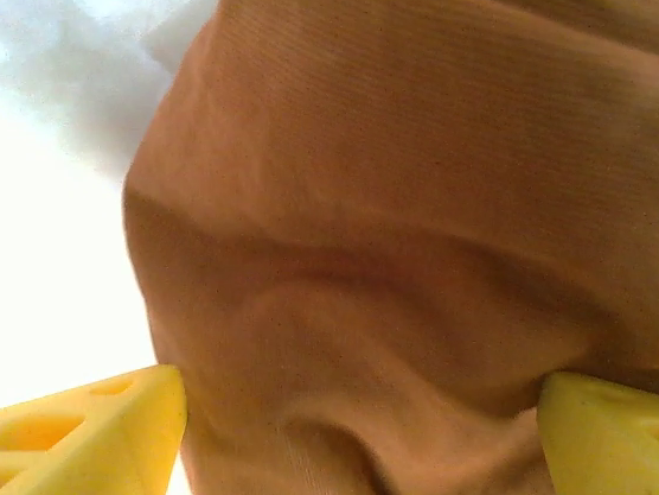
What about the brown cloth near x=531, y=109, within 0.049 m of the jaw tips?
No
